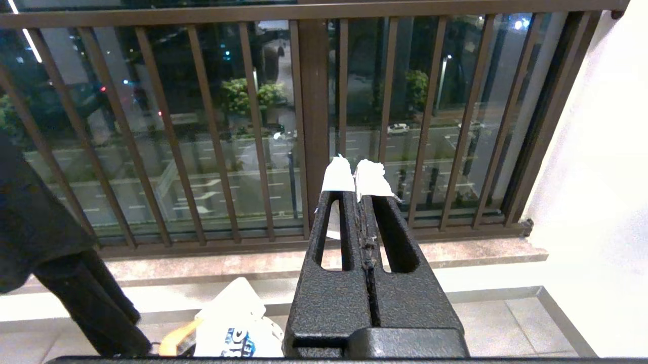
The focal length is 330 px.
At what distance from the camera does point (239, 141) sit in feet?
3.338

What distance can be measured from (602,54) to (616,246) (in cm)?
56.4

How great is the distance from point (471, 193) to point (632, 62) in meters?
0.564

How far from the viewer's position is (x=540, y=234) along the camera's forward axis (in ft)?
3.864

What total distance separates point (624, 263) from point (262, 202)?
1131 millimetres

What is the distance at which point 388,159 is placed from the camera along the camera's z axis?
1.074m

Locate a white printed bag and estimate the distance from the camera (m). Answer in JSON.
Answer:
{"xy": [233, 324], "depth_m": 0.918}

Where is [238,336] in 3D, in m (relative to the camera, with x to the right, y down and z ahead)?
(-0.244, 0.430, 0.896)

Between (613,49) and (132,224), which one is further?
(132,224)

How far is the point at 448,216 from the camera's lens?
3.887ft

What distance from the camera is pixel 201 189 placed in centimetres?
110.7

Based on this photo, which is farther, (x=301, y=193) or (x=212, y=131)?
(x=301, y=193)

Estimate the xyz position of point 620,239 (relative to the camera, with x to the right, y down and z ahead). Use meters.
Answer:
(0.866, 0.175, 0.958)

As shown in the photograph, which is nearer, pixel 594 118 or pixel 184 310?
pixel 594 118

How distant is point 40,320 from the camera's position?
124.9 centimetres

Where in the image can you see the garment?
(35, 228)

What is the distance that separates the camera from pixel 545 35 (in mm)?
916

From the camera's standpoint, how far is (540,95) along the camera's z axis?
1015mm

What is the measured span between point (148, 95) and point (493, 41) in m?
0.966
